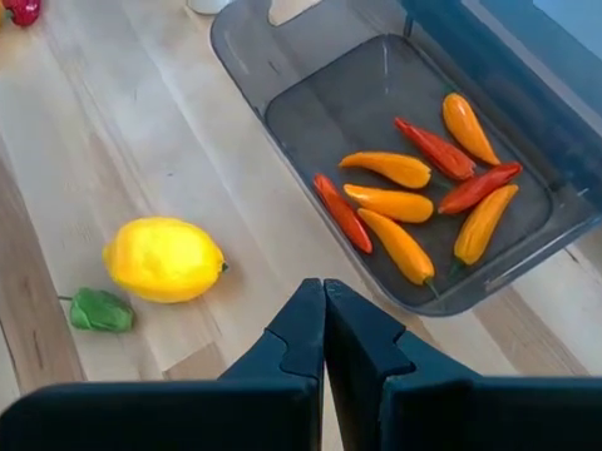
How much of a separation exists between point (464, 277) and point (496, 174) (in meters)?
0.06

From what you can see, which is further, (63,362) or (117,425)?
(63,362)

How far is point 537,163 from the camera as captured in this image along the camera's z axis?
251mm

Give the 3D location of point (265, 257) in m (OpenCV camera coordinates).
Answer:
(-0.023, 0.020, 0.258)

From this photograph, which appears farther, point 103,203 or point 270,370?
point 103,203

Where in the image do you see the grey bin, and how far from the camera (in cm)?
(582, 164), 22.7 cm

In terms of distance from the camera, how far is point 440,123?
269 millimetres

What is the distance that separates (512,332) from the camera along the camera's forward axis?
8.97 inches

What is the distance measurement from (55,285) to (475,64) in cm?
31.3

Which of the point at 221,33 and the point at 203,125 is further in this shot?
the point at 203,125

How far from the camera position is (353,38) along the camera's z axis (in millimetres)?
300

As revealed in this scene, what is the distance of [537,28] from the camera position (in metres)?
0.20

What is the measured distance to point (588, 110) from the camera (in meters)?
0.20

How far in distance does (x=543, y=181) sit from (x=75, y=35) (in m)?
0.37

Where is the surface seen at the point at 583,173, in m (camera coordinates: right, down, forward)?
(0.160, -0.029, 0.232)

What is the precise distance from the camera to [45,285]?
0.27 meters

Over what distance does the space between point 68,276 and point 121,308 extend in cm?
5.8

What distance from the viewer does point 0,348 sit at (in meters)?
0.26
